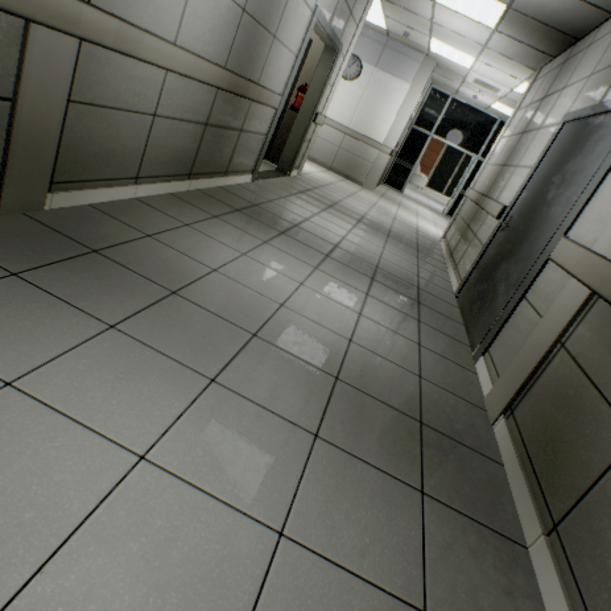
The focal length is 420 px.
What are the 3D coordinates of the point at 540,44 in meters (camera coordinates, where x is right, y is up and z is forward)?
(3.35, 3.73, 5.67)

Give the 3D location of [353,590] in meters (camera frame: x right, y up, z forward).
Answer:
(0.15, -0.85, 1.30)

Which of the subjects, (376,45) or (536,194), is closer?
(536,194)

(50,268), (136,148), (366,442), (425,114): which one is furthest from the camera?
(425,114)

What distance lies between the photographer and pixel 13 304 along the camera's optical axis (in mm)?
1768

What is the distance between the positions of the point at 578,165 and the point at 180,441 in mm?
3407

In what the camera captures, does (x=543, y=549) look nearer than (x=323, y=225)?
Yes

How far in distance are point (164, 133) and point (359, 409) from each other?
2.60 meters

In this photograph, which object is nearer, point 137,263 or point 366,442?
point 366,442

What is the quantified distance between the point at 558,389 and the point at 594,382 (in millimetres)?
248

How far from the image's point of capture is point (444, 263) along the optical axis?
635 centimetres

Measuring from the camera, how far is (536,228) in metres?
3.37

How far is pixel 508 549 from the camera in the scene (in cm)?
170

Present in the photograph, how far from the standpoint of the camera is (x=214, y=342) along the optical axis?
82.8 inches

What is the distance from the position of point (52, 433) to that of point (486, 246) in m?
4.39

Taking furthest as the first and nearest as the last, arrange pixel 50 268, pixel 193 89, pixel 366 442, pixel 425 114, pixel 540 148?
1. pixel 425 114
2. pixel 540 148
3. pixel 193 89
4. pixel 50 268
5. pixel 366 442

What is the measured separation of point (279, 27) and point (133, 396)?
4060 millimetres

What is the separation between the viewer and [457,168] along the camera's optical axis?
81.3 ft

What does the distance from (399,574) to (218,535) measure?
0.61 meters

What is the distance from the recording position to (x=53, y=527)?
113cm

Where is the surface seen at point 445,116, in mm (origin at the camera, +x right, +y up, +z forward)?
(4327, 5844, 12537)

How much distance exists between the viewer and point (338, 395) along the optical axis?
2146 mm

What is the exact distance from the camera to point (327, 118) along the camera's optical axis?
1027cm
